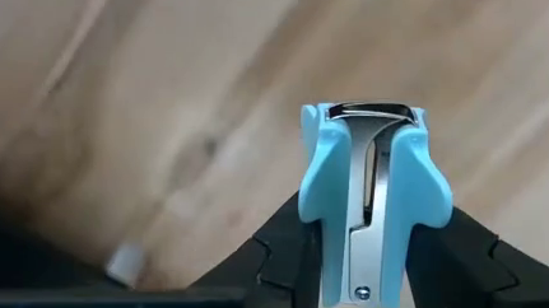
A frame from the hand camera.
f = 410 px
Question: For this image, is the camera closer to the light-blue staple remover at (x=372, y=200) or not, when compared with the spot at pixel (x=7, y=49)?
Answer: Yes

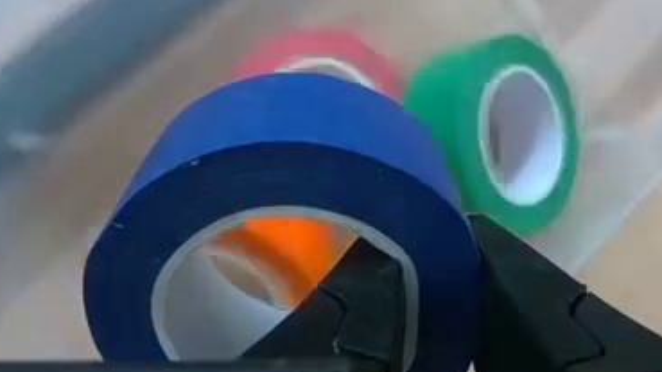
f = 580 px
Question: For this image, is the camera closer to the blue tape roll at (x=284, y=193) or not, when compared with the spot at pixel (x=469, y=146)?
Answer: Yes

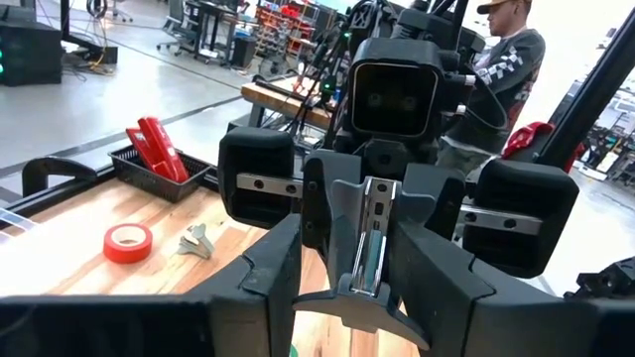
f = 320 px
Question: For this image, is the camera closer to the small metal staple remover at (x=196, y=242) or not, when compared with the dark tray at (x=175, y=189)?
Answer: Yes

